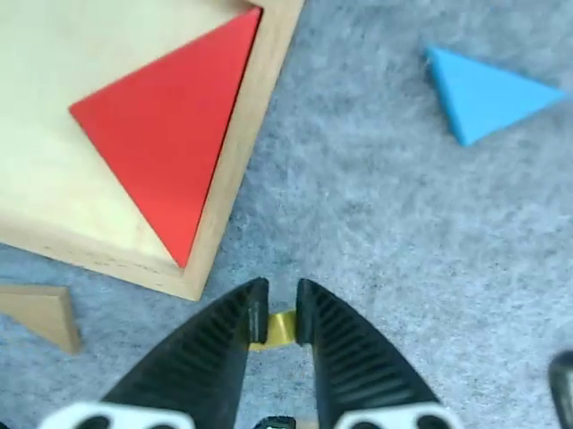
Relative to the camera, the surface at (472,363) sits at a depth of 187 mm.
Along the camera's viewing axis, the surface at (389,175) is 147 mm out.
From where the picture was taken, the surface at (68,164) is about 145 mm away.
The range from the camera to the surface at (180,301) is 174 mm.
